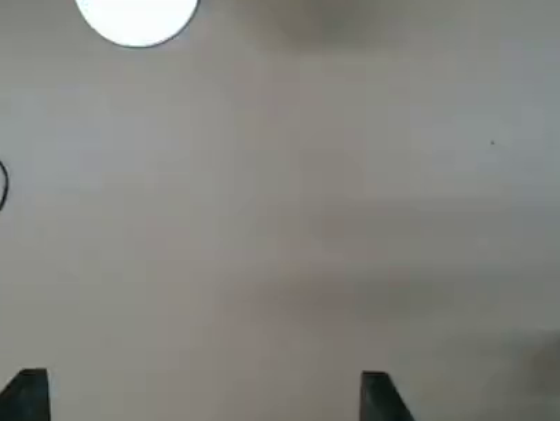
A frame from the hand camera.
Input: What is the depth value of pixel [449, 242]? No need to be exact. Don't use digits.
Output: sixty-three centimetres
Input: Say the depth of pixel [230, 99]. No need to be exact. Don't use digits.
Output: sixty centimetres
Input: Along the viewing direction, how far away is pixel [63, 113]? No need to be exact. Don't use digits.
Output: fifty-eight centimetres
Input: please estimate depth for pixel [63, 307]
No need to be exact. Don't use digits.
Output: fifty-nine centimetres
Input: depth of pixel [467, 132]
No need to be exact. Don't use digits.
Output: sixty-three centimetres
